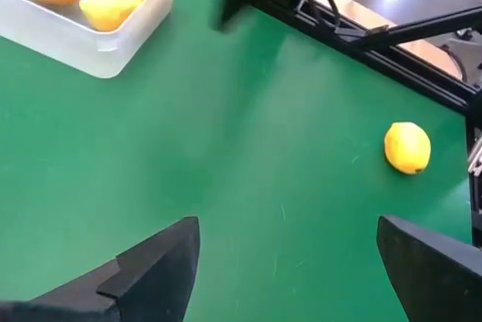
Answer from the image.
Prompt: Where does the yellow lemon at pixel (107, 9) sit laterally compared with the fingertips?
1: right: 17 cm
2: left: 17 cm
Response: 2

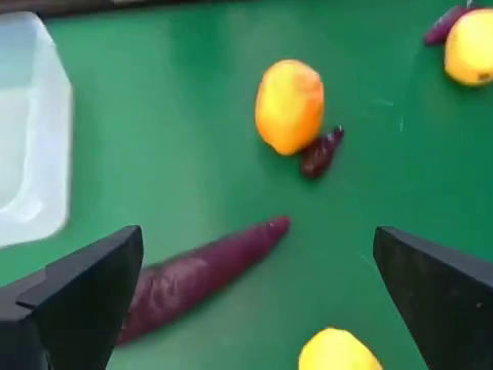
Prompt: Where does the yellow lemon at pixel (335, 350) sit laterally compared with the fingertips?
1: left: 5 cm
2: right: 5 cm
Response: 2

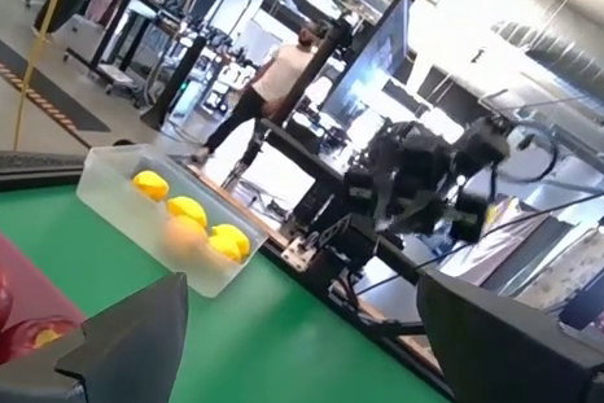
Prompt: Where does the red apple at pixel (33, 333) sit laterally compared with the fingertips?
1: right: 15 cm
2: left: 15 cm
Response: 2

